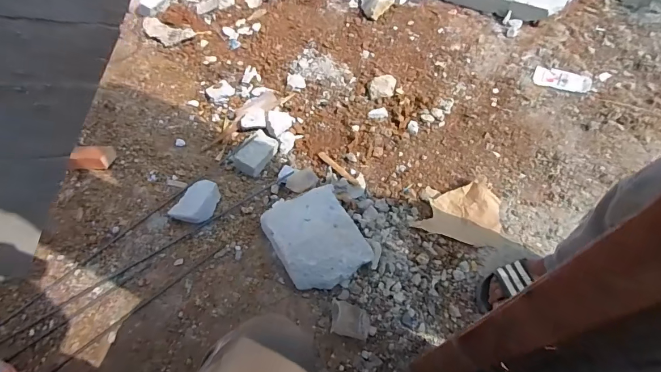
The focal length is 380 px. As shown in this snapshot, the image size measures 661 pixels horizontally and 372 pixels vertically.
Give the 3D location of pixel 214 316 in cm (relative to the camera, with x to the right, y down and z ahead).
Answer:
(-26.3, 29.5, 85.9)

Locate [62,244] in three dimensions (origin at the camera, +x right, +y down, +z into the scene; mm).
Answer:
(-674, 148, 953)

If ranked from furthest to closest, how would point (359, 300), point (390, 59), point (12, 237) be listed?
point (390, 59), point (359, 300), point (12, 237)

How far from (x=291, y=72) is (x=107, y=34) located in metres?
0.952

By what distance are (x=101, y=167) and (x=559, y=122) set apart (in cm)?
138.0

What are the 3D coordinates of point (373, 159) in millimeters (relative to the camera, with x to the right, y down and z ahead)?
(129, -81, 1143)

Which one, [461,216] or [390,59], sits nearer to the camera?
[461,216]

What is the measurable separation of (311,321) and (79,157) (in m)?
0.774

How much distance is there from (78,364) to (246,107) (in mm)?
812

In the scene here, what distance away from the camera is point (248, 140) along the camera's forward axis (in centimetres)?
111.0

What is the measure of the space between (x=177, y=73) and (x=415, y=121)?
0.849 m

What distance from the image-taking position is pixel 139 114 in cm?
120.4

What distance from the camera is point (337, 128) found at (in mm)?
1222

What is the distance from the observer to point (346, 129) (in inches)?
47.54

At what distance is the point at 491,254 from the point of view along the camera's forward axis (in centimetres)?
96.1

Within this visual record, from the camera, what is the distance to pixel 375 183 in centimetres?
109.3

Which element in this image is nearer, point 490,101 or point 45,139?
point 45,139

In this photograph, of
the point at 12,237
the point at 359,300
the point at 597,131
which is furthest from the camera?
the point at 597,131

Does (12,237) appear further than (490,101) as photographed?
No

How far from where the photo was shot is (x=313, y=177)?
1.057m

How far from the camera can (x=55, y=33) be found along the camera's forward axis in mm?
391

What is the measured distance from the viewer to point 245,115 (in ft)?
3.880

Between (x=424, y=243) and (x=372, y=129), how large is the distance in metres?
0.406
